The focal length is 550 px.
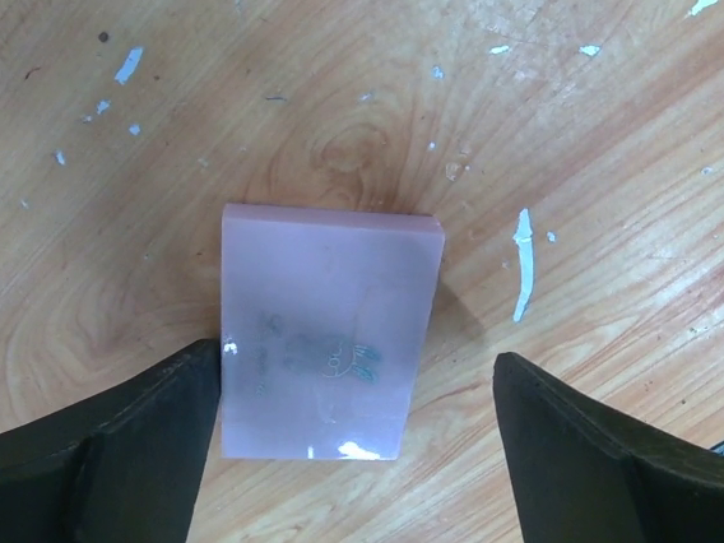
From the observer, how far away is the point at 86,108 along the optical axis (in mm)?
118

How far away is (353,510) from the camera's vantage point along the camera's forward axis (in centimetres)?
18.6

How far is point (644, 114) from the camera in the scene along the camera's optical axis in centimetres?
13.2

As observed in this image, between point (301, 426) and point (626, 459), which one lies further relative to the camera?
point (301, 426)

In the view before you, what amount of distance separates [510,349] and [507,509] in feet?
0.24

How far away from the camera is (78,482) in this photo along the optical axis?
0.242 ft

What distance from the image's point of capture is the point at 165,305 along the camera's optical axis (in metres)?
0.14

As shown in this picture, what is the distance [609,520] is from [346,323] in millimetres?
75

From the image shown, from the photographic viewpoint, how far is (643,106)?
0.13 metres

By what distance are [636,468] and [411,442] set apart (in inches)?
4.26

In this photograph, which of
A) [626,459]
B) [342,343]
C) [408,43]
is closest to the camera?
[626,459]

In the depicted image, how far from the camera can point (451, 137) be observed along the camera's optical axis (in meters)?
0.13

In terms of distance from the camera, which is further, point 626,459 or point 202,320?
point 202,320

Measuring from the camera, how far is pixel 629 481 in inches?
2.86

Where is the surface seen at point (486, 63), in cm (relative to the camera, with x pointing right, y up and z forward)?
(2.7, 4.6, 12.3)

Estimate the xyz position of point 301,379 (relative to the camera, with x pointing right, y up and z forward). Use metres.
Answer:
(-0.016, -0.028, 0.143)

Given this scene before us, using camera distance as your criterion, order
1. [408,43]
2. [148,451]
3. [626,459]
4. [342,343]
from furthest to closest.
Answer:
[342,343] > [408,43] > [148,451] > [626,459]

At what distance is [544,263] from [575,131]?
35 mm

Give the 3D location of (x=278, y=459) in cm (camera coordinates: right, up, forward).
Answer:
(-2.6, -5.9, 17.1)

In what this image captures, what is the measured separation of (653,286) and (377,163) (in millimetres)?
88

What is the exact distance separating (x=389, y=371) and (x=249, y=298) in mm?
42

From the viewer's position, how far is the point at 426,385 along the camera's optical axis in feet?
0.54
